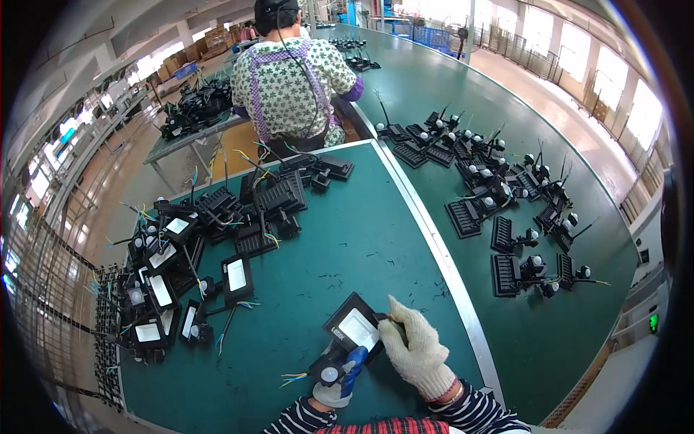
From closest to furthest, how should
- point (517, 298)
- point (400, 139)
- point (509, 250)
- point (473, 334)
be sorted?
point (473, 334) → point (517, 298) → point (509, 250) → point (400, 139)

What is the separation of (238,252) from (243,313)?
14.5cm

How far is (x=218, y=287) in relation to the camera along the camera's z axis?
43.4 centimetres

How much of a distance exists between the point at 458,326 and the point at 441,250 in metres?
0.182

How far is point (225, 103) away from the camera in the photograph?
1035mm

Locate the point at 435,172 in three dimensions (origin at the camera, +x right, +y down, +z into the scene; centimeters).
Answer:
(29.2, -14.8, 62.8)

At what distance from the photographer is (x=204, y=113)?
3.097ft

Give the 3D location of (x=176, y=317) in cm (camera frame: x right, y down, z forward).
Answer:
(-41.7, 24.5, 41.1)

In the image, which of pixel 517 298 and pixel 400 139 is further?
pixel 400 139

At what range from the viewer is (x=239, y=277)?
17.54 inches

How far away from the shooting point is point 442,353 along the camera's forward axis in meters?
0.255

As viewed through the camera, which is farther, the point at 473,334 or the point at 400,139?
the point at 400,139

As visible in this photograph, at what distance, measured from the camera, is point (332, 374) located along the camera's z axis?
0.835 feet

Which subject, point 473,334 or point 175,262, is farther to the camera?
point 175,262

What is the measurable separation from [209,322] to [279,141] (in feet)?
2.213

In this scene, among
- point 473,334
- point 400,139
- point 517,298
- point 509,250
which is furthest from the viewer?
point 400,139

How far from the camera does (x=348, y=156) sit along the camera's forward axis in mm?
666

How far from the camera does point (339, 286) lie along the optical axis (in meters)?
0.449

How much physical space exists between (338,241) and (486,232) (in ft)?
1.298

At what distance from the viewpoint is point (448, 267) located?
45.1 cm

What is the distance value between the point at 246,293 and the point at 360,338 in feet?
0.848

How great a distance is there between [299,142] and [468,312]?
2.438 feet

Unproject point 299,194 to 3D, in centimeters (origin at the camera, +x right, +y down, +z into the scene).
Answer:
(-10.3, -6.6, 54.9)
